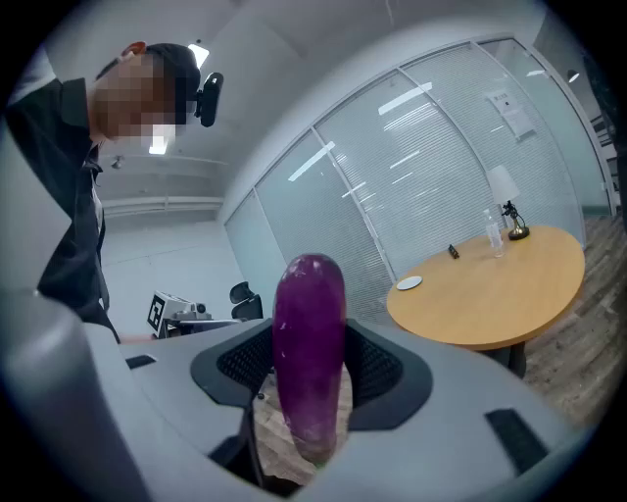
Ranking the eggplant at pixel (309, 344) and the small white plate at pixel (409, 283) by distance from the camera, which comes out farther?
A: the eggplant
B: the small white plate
B
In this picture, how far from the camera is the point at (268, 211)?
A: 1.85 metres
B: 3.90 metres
A
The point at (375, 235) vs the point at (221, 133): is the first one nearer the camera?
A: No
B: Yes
B
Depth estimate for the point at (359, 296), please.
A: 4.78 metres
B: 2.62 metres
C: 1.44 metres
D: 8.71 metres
C
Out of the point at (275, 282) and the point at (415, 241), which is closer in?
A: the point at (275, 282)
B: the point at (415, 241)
B
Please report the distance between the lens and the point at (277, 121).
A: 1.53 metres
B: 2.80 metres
A
